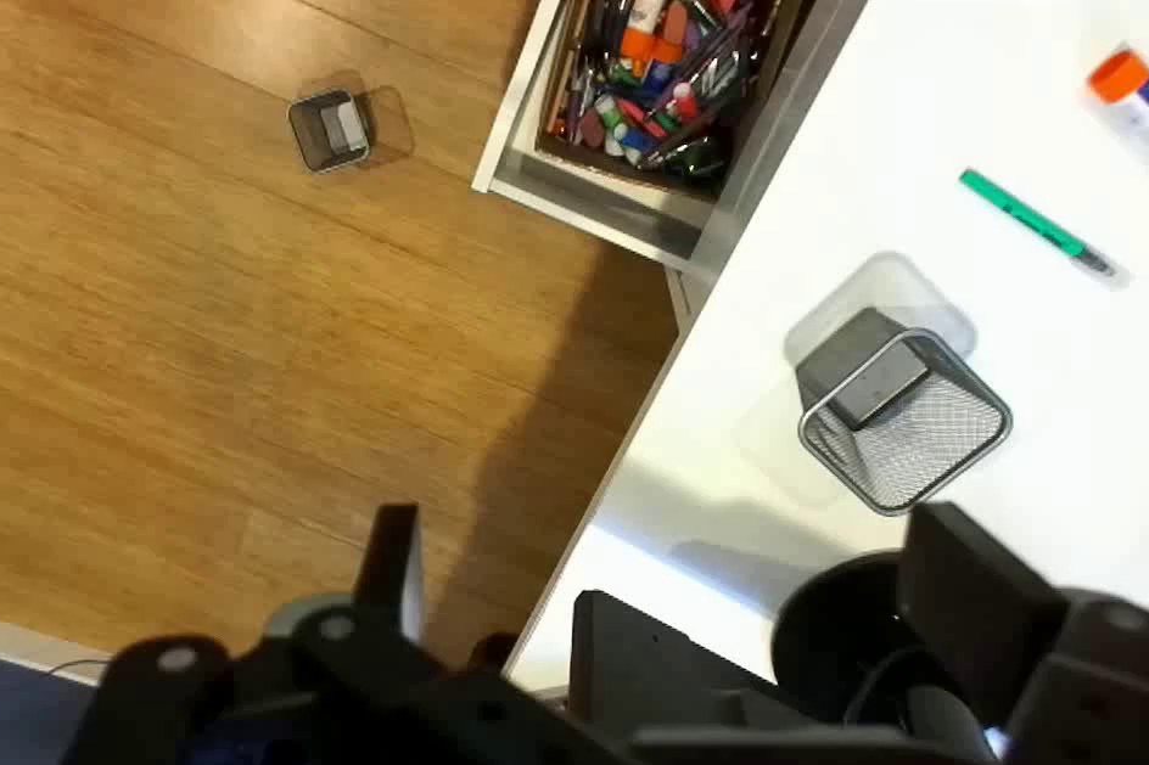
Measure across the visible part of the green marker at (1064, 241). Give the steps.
True size ≈ 13.0 cm
Edge pixels: (963, 174), (1122, 280)
Apparent size = √((1122 − 963)² + (280 − 174)²) = 191 px
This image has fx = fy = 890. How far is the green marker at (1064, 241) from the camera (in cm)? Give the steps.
Distance from the camera = focal length × true size ÷ apparent size = 890 × 13.0 ÷ 191 = 60.6 cm
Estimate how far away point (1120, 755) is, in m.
0.085
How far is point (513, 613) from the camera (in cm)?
170.7
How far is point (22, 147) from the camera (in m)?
1.417
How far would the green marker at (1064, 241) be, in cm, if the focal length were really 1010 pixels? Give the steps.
Distance from the camera = focal length × true size ÷ apparent size = 1010 × 13.0 ÷ 191 = 68.7 cm
